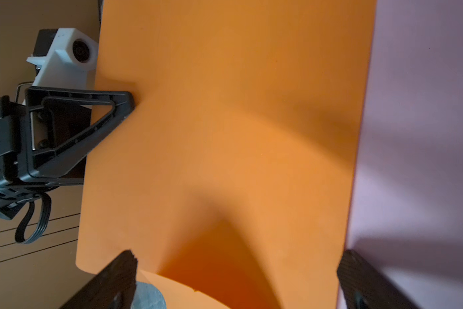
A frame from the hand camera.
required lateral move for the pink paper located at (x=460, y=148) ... right
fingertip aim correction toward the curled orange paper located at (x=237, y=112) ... left by 0.2 cm, then up by 3.7 cm
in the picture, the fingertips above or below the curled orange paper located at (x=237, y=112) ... below
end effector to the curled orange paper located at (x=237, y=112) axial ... 6.8 cm
